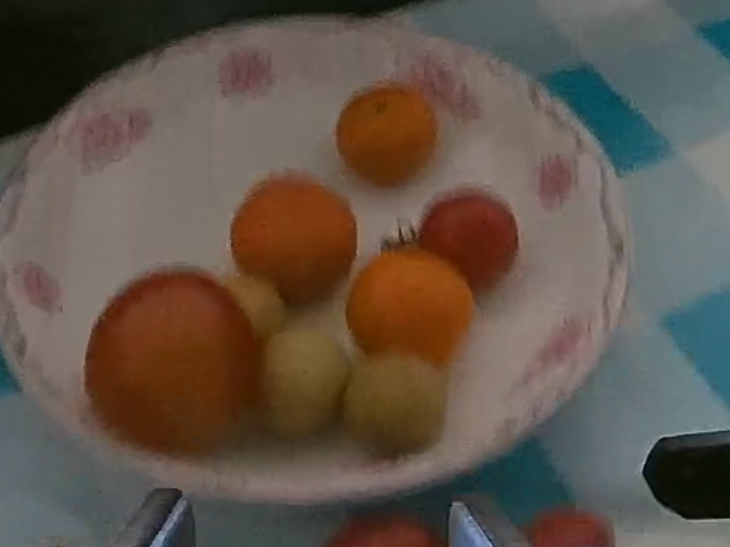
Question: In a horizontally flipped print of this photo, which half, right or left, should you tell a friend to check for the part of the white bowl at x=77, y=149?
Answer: right

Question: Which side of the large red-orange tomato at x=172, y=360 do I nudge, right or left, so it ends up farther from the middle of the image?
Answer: right

